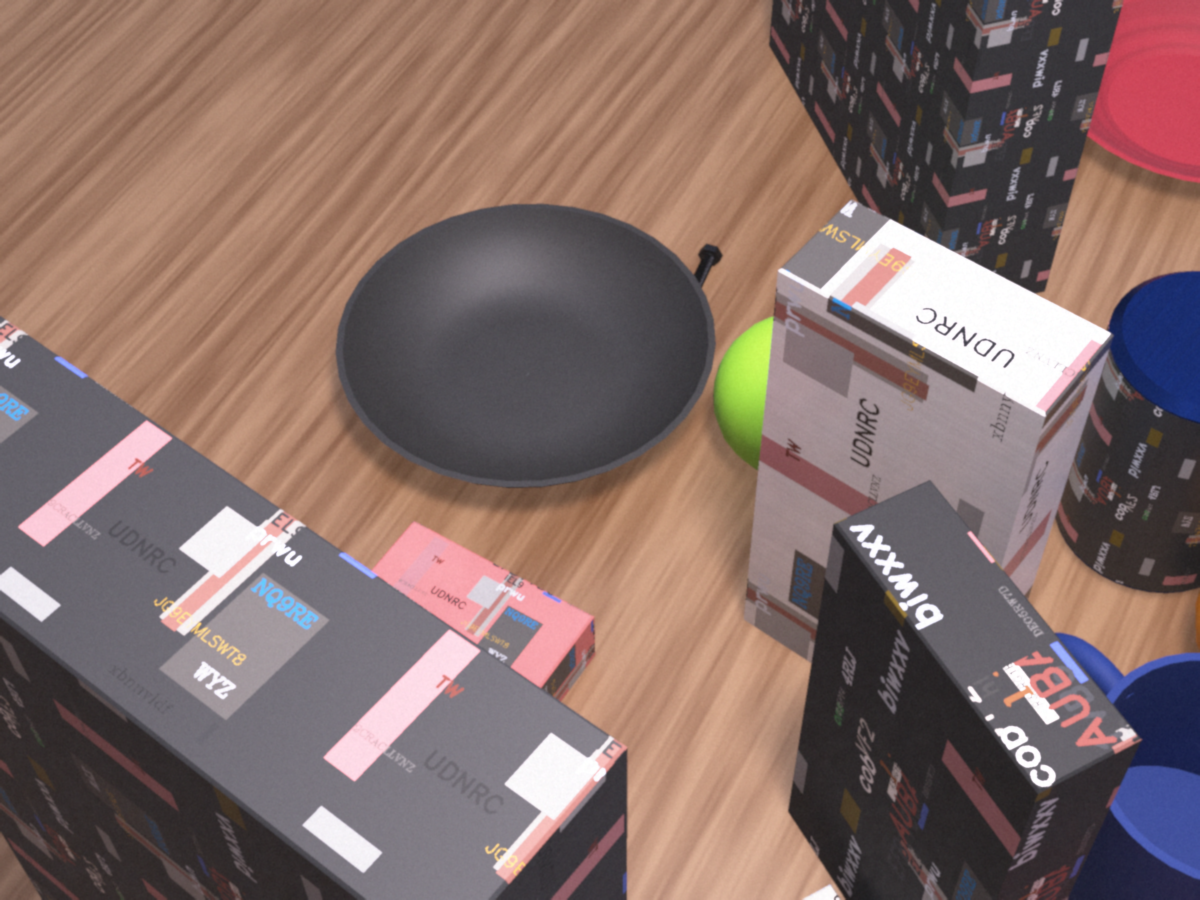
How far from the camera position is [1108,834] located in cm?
55.7

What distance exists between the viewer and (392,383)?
74.6 cm

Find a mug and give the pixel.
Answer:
(1149, 783)

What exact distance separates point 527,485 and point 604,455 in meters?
0.044

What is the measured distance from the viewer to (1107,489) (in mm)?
659

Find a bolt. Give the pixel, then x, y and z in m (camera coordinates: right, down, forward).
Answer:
[707, 262], at (0.048, -0.084, 0.794)

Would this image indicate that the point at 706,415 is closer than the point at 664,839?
No

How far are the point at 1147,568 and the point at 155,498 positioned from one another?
423mm

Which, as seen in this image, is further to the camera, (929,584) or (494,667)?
(929,584)

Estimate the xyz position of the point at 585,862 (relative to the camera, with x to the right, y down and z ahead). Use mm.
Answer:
(-3, 84, 360)

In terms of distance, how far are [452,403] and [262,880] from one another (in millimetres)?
398

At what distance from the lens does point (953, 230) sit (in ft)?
2.423

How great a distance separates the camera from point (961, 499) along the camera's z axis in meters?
0.546

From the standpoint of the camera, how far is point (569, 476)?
0.692 meters

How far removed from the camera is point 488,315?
2.558 feet

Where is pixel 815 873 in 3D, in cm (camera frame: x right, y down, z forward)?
(7.5, 14.8, 62.0)

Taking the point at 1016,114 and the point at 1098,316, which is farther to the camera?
the point at 1098,316

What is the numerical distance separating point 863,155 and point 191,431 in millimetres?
323

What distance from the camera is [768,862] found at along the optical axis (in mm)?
622
